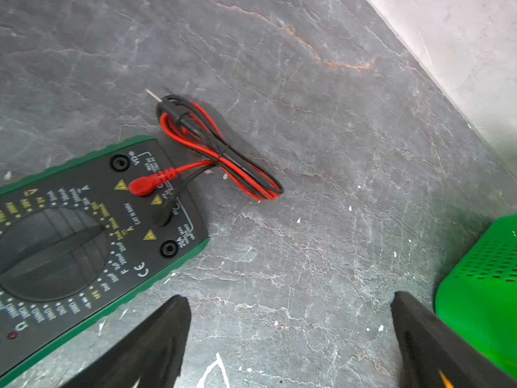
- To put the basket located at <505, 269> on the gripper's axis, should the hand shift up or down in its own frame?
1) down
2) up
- 1
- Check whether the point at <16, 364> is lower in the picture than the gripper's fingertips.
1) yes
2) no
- 1
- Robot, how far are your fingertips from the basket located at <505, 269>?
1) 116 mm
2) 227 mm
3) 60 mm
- 2
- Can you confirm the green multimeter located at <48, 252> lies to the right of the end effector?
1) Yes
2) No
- 2
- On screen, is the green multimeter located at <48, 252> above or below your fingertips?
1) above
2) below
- 1
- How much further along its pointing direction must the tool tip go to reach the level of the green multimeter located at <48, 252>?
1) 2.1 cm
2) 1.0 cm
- 1
